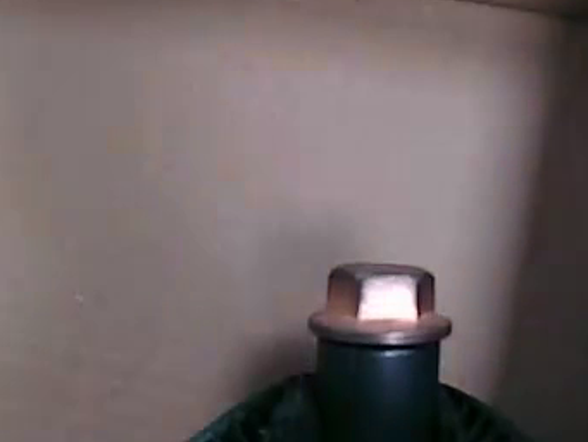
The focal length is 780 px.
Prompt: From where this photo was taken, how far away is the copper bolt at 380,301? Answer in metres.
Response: 0.118 metres

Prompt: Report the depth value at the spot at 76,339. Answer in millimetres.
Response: 155 millimetres

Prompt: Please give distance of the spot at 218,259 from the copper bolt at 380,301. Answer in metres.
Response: 0.047 metres

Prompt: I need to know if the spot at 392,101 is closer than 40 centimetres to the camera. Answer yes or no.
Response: yes

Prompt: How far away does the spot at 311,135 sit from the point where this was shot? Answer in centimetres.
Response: 16.1 centimetres

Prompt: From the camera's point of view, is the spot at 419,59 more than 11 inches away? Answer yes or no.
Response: no

